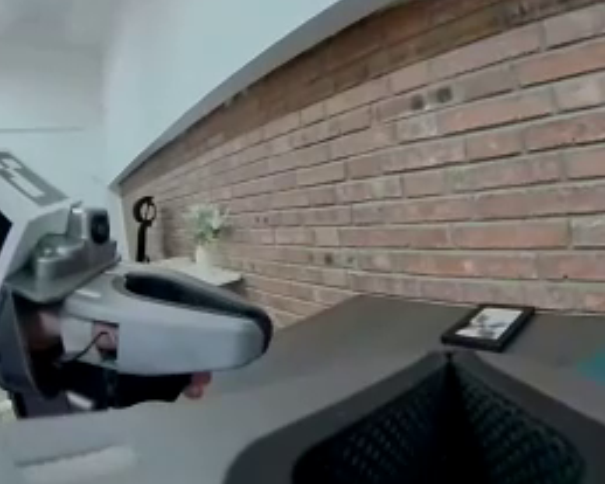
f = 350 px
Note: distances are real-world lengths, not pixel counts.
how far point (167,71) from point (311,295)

~128.4 centimeters

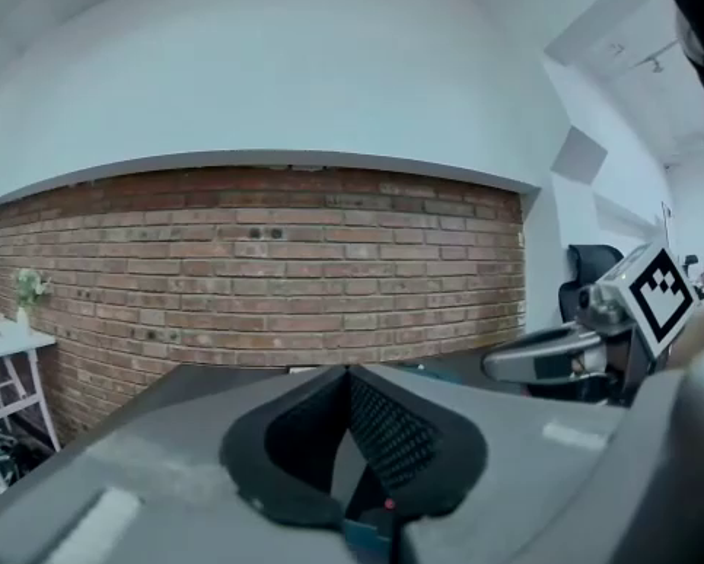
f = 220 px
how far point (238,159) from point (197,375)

~66.6 centimeters

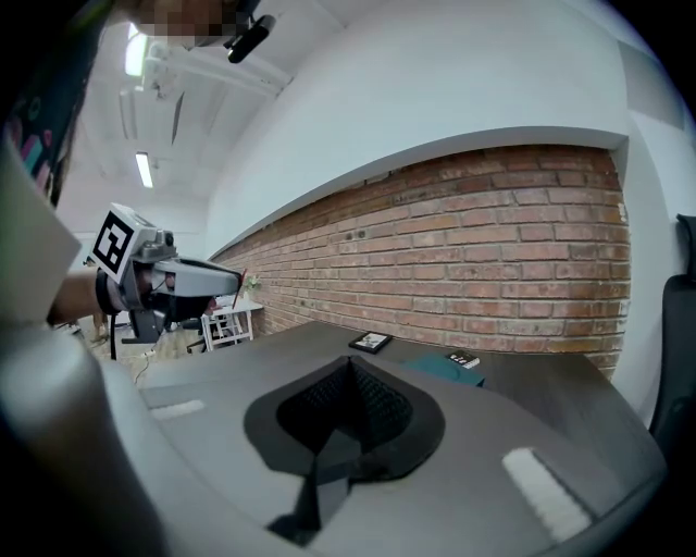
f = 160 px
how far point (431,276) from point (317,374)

~55.0 centimeters

